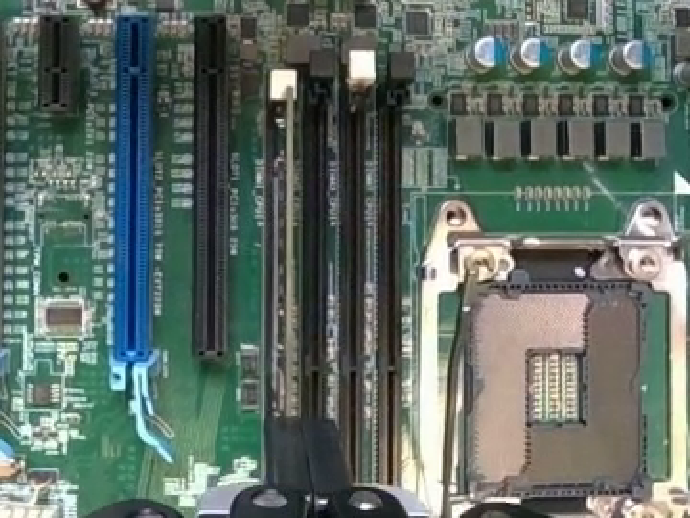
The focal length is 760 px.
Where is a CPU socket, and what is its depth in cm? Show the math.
Position in the image: (564, 390)
Edges: (554, 284), (554, 495)
Size in the image = 495 - 284 = 211 px
Real size ≈ 5.8 cm
Distance = focal length × real size / size in the image = 760 × 5.8 / 211 = 20.9 cm
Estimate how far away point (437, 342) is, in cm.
20.7
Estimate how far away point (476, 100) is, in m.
0.211
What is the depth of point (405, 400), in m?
0.206
